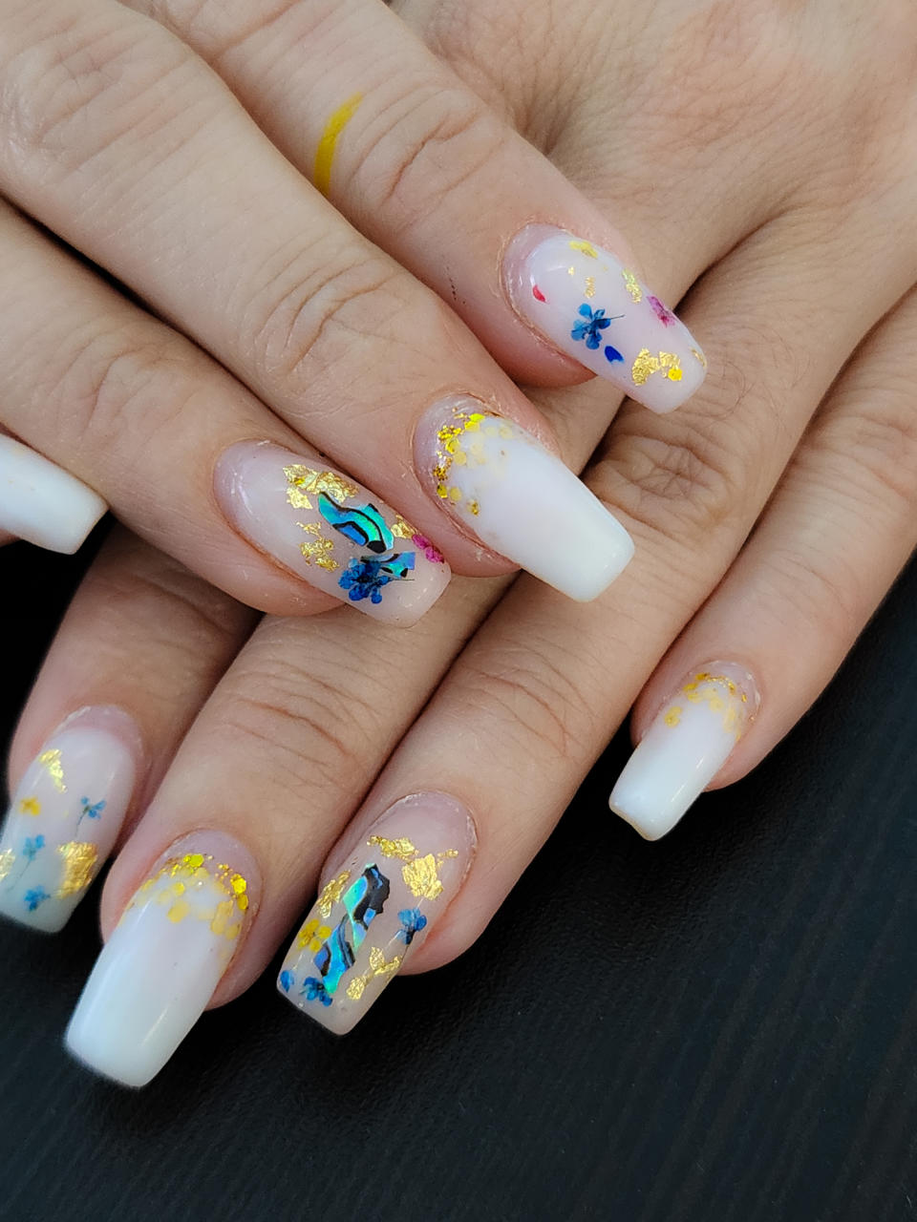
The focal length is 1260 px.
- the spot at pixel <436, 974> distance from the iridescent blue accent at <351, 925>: 1 centimeter
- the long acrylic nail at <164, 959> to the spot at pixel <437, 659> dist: 4 centimeters
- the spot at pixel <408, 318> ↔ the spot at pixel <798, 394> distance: 5 centimeters
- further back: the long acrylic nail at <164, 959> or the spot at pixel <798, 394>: the spot at pixel <798, 394>
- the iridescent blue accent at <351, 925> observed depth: 12 centimeters
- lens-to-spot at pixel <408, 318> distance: 12 centimeters
